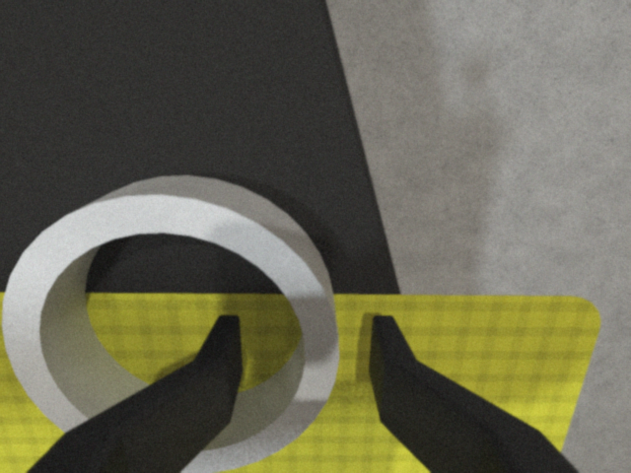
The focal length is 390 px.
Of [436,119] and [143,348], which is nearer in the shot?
[143,348]

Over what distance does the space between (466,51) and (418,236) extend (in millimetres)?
402

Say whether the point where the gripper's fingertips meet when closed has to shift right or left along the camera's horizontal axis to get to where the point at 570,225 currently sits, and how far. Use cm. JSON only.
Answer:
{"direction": "right", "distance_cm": 60.3}

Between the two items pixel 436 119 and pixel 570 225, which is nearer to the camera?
pixel 436 119

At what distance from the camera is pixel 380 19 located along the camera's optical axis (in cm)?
75.5

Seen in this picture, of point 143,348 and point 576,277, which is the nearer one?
point 143,348

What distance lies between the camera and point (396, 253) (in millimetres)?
929

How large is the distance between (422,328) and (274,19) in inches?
4.34

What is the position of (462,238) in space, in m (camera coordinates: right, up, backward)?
(0.350, -0.006, -0.919)

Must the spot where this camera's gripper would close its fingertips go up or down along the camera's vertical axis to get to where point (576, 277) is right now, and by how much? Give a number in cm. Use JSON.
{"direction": "down", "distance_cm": 6.6}

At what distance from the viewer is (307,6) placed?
10.4cm

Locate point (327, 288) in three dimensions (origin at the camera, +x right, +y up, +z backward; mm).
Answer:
(4, -16, -116)

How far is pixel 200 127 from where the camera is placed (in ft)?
0.375

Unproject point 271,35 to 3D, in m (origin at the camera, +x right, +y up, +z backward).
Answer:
(-0.012, 0.055, -0.106)

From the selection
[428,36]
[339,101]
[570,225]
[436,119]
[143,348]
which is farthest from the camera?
[570,225]

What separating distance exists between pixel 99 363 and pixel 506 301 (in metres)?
0.144

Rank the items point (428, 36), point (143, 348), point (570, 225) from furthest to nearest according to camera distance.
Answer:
point (570, 225)
point (428, 36)
point (143, 348)

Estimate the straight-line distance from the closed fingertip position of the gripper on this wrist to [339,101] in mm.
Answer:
76

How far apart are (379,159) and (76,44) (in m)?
0.780

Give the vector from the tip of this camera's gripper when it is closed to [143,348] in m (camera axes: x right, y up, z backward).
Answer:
(-0.059, -0.006, -0.016)

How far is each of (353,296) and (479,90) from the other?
2.667 ft

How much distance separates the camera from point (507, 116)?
32.43 inches

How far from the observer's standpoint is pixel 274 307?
13.6cm

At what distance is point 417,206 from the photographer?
889 mm

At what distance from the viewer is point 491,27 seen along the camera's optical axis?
0.764 metres

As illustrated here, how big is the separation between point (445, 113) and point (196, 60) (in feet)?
2.634

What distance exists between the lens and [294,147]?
11.7cm
